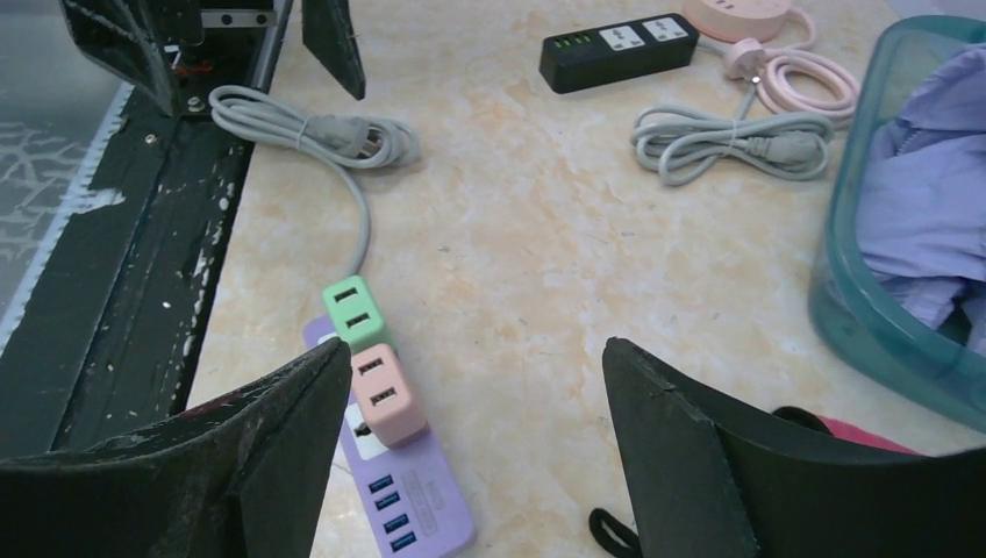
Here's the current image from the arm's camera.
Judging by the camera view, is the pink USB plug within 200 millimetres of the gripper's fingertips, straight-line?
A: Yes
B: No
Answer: A
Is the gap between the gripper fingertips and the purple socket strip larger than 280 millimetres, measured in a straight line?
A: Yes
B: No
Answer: B
